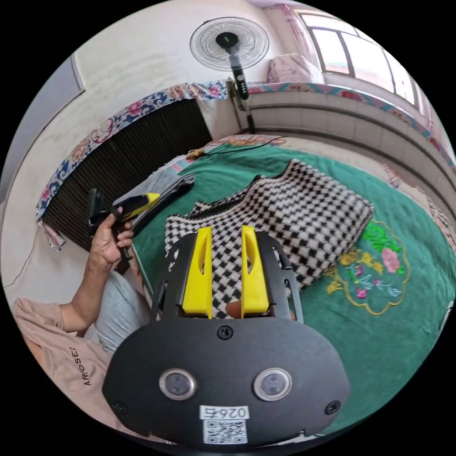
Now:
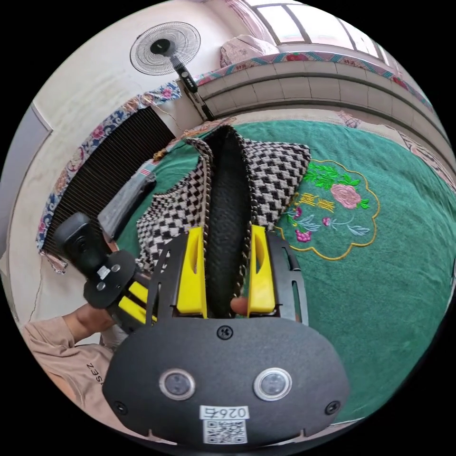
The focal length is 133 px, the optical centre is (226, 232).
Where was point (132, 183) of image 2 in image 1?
[160, 175]
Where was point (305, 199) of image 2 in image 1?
[365, 259]
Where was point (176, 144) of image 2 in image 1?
[216, 148]
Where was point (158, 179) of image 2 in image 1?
[196, 182]
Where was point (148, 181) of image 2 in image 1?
[186, 182]
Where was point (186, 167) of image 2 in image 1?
[234, 179]
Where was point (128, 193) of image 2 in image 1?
[155, 186]
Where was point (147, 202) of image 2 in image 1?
[180, 206]
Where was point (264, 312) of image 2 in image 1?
on the gripper
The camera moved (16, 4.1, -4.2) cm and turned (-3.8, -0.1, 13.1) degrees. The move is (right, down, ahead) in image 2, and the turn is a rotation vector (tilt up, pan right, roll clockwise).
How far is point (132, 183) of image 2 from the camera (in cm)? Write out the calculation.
Match in image 1: (160, 175)
Lens distortion: too large to triangulate
Estimated depth ≈ 72.8 cm
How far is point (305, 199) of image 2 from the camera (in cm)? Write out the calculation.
Match in image 1: (365, 259)
Lens distortion: too large to triangulate
Estimated depth ≈ 24.1 cm
